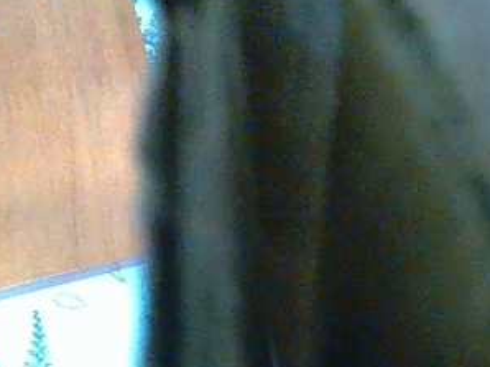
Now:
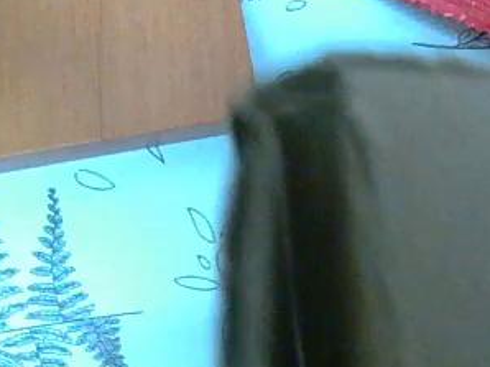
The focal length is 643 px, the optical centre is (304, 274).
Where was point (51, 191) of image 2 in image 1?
[35, 313]
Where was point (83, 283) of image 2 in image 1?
out of view
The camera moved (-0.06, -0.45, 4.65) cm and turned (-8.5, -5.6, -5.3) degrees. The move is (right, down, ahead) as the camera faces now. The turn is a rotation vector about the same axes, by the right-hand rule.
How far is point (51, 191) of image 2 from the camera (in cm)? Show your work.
Same point in image 1: (35, 313)
Lens distortion: small
Without the rotation = (35, 313) rotated by (8.5, 5.6, 5.3) degrees = (107, 196)
Shift in x = 107 − 51 = 56 px
Pixels from centre = 107 − 304 = -197 px
Depth = (focal length × move right − pixels from centre × move ahead) ÷ shift = (643 × (-0.06) − (-197) × 4.65) ÷ 56 = (-38.58 − (-916.05)) ÷ 56 = 877.47 ÷ 56 = 15.7 cm
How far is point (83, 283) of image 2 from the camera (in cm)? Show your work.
Same point in image 1: out of view, so can't triangulate
Depth by eye ≈ 16.0 cm
